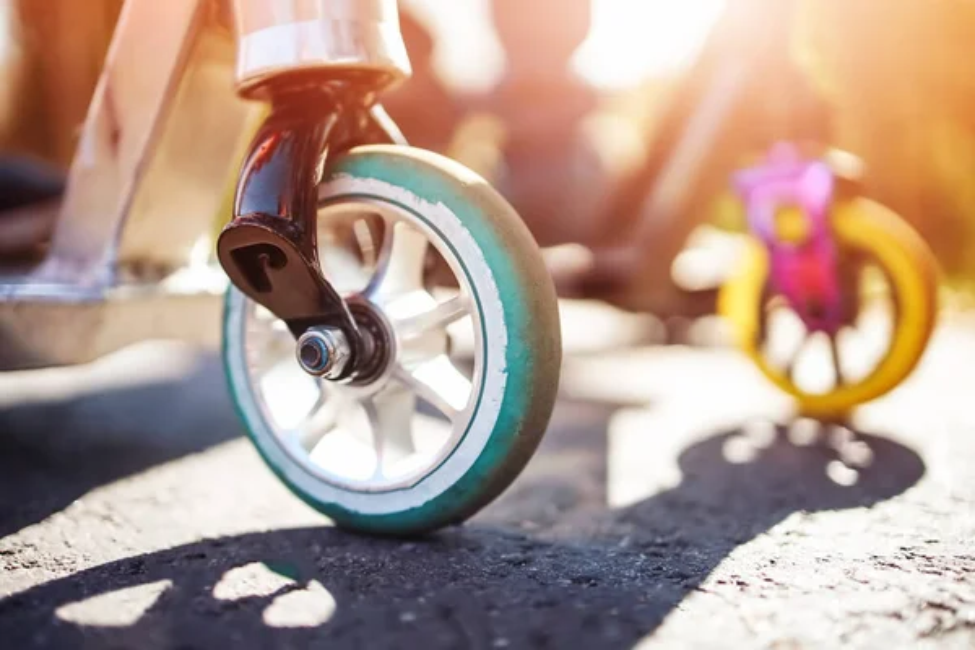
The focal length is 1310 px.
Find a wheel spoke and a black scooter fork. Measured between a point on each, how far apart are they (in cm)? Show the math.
Wheel spoke: at (390, 426), depth ≈ 40.1 cm
Black scooter fork: at (291, 229), depth ≈ 36.4 cm
Offset across the image ≈ 6.3 cm
Depth offset = 40.1 - 36.4 = 3.7 cm
Straight-line distance = sqrt(offset across the image^2 + depth offset^2) = sqrt(6.3^2 + 3.7^2) = 7.3 cm
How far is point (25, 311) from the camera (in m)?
0.42
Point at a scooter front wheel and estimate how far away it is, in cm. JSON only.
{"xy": [426, 368], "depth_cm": 39.1}
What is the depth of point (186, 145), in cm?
46.4
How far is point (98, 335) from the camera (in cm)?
43.9
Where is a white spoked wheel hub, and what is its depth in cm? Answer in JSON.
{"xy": [407, 368], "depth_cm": 38.7}
